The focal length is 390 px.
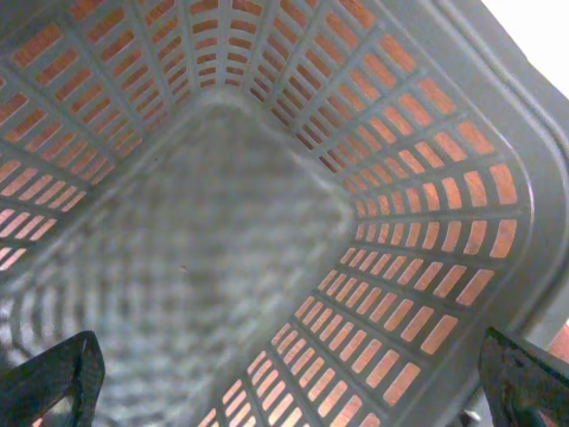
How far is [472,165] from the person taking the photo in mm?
248

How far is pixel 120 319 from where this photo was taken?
0.38m

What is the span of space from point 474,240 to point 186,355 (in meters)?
0.30

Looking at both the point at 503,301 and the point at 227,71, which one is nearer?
the point at 503,301

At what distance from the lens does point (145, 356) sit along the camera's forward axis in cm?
38.7

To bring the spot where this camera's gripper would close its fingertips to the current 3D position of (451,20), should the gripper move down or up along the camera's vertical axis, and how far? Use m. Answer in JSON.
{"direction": "up", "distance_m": 0.129}

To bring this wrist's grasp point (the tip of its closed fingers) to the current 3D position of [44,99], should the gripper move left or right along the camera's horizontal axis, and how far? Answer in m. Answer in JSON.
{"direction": "left", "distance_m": 0.140}

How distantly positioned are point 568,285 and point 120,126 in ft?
1.08

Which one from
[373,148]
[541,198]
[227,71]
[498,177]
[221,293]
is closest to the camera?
[541,198]

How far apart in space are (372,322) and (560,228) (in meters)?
0.14

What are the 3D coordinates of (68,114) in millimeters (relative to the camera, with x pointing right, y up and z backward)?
(-141, 64, -253)

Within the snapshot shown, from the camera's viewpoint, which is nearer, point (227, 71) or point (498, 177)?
point (498, 177)

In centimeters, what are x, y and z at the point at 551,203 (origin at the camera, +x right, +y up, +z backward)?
(14.5, 0.5, -20.4)

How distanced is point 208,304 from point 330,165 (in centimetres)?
19.3

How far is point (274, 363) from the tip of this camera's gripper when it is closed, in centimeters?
28.1

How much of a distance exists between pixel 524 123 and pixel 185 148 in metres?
0.31

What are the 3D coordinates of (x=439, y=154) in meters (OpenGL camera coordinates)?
(0.108, 0.041, -0.266)

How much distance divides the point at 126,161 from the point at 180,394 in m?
0.24

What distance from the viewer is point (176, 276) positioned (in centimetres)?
39.5

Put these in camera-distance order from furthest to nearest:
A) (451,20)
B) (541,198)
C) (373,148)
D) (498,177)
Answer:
(373,148) > (498,177) > (541,198) > (451,20)

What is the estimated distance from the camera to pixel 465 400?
17.9cm

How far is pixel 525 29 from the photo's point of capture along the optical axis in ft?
1.30

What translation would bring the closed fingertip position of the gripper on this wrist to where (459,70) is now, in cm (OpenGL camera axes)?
(9.1, 11.0, -10.6)

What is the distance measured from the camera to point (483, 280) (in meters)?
0.23

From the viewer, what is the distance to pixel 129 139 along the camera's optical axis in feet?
1.17

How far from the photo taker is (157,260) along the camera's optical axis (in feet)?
1.29
